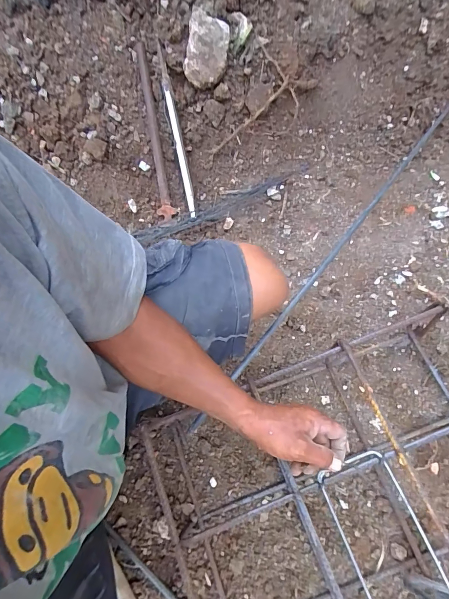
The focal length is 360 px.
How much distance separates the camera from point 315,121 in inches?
36.61

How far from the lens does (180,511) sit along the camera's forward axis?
0.59 metres

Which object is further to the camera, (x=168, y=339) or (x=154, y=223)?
(x=154, y=223)

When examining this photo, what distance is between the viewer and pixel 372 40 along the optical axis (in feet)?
2.93

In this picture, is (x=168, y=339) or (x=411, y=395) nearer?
(x=168, y=339)

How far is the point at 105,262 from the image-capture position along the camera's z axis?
13.85 inches

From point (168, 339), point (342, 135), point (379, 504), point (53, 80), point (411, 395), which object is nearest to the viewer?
point (168, 339)

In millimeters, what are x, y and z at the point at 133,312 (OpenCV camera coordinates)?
(-98, 14, 394)

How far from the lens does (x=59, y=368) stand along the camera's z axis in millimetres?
278

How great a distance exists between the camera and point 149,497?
2.057 ft

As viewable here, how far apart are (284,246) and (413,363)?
361 mm

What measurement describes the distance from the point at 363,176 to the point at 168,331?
74.3 centimetres

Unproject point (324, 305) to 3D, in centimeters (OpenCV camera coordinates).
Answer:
(20.9, 1.2, 76.5)

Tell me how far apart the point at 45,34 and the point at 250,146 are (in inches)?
20.91

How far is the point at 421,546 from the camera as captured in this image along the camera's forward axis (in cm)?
55.7

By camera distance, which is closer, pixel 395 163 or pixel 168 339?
pixel 168 339

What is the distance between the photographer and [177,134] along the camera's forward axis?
89.0 cm

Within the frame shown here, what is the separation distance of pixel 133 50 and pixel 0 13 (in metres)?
0.32

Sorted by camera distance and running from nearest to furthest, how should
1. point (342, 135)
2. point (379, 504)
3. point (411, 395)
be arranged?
point (379, 504)
point (411, 395)
point (342, 135)

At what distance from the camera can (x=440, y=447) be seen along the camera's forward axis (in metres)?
0.60

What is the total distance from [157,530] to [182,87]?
0.94 m

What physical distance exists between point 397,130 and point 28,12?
3.040ft

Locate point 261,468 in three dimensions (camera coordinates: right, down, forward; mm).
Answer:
(63, 290, 625)
